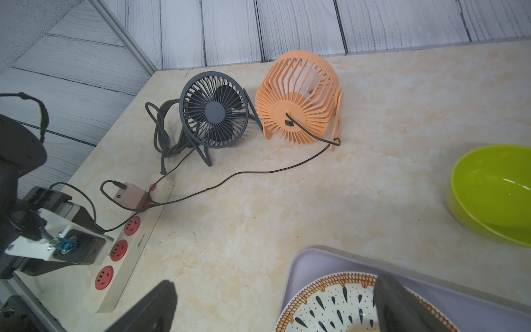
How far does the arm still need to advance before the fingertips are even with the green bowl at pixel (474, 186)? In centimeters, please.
About 15.2 cm.
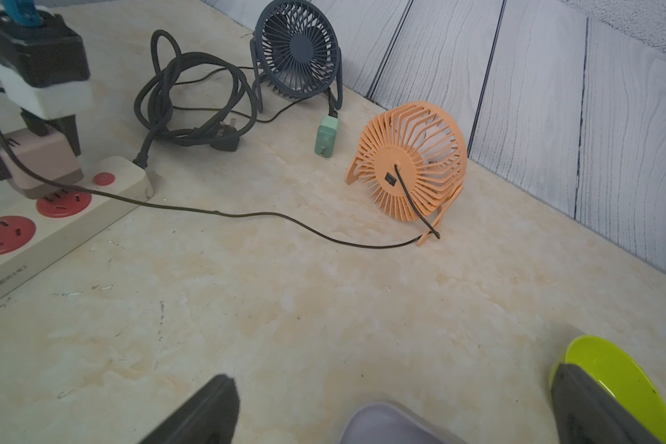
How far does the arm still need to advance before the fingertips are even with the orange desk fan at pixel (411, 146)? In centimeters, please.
About 26.8 cm.
